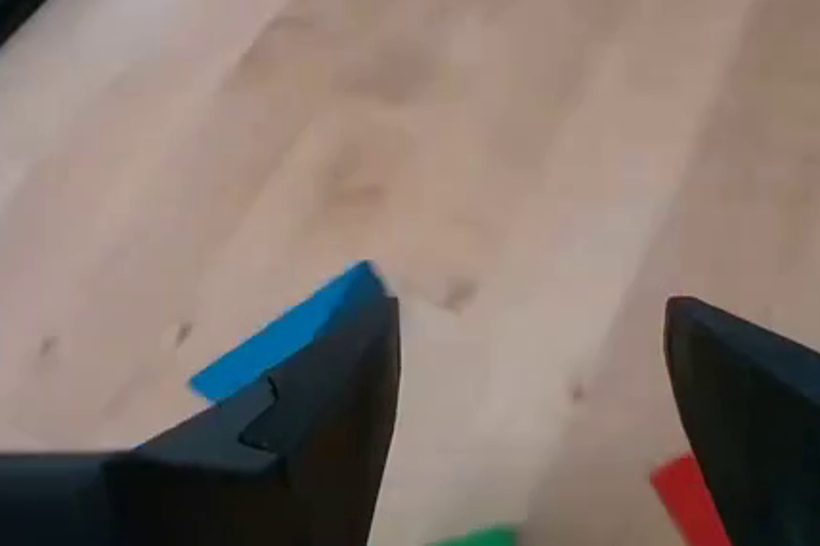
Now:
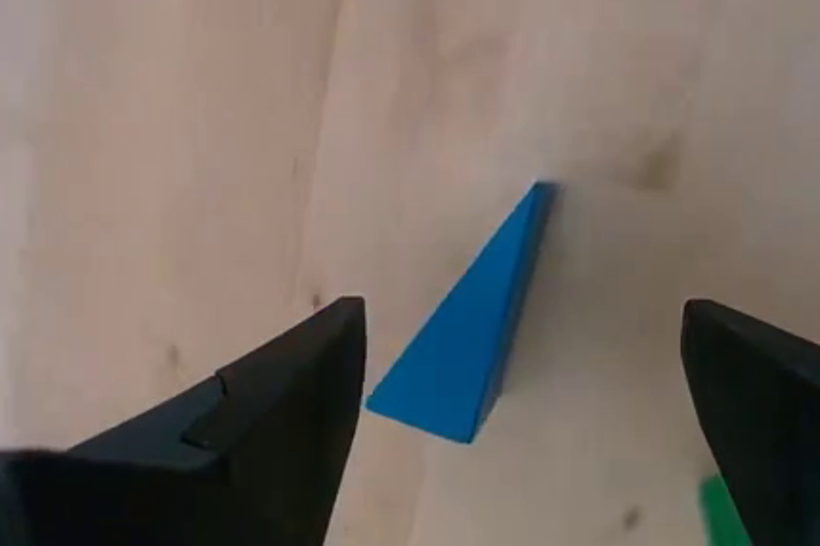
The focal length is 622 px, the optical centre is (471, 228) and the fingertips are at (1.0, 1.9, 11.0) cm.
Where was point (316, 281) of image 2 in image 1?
[191, 316]
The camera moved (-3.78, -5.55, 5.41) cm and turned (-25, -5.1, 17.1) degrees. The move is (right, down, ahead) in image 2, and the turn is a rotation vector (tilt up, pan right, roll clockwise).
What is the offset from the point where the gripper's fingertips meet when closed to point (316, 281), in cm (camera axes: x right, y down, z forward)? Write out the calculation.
Same point in image 1: (191, 316)
Lens distortion: small
Without the rotation = (191, 316) rotated by (25, 5.1, -17.1) degrees = (250, 115)
Shift in y = 115 − 281 = -166 px
Pixels from centre = 115 − 228 = -113 px
Depth = (focal length × move down − pixels from centre × move ahead) / shift = (622 × (-5.55) − (-113) × 5.41) / (-166) = (-3452.1 − (-611.33)) / (-166) = -2840.77 / (-166) = 17.1 cm
Right of the camera = (x − centre x) × depth / focal length = (316 − 471) × 17.1 / 622 = -4.3 cm
Down from the camera = (y − centre y) × depth / focal length = (281 − 228) × 17.1 / 622 = 1.5 cm
Offset = (right, down, depth) − fingertips = (-4.3, 1.5, 17.1) − (1.0, 1.9, 11.0) = (-5.3, -0.4, 6.1) cm
If I closed now, would that point be between the fingertips? no
